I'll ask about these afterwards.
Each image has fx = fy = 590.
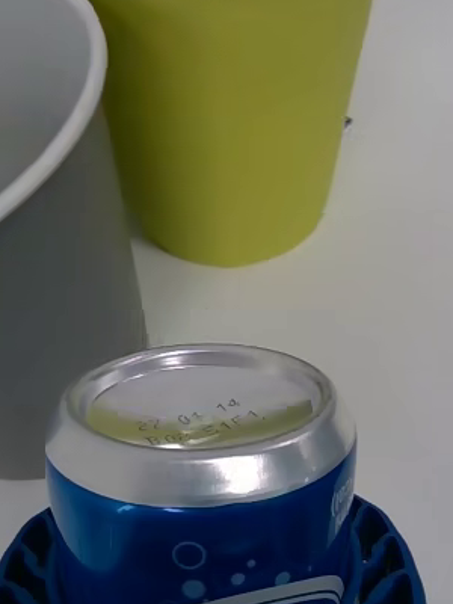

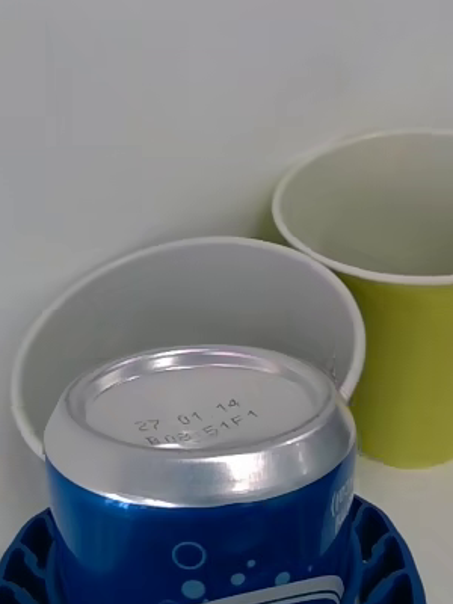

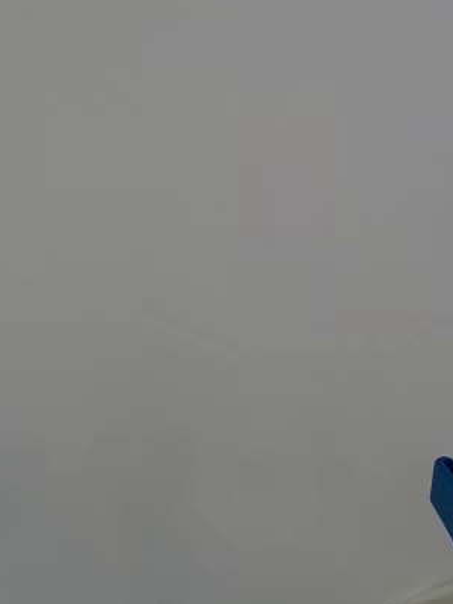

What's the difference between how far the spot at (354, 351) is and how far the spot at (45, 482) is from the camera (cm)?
7
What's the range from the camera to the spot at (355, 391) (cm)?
29
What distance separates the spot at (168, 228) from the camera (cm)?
24
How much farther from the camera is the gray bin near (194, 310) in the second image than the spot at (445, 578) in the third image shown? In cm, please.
9
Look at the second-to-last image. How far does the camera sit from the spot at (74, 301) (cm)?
40
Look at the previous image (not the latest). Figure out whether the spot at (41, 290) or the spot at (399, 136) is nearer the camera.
spot at (41, 290)
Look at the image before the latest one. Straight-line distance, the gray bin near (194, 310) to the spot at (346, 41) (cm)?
24
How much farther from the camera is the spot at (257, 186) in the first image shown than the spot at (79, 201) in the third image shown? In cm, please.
17
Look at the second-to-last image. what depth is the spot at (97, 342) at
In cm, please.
42
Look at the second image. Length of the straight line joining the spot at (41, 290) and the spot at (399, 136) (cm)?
32
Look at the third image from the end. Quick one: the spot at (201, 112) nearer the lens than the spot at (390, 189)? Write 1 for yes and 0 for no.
1
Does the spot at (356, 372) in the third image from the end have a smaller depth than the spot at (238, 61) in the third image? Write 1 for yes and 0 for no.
0
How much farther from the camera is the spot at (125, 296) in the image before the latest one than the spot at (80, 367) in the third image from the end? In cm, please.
14
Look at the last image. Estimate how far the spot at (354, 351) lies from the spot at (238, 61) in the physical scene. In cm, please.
14
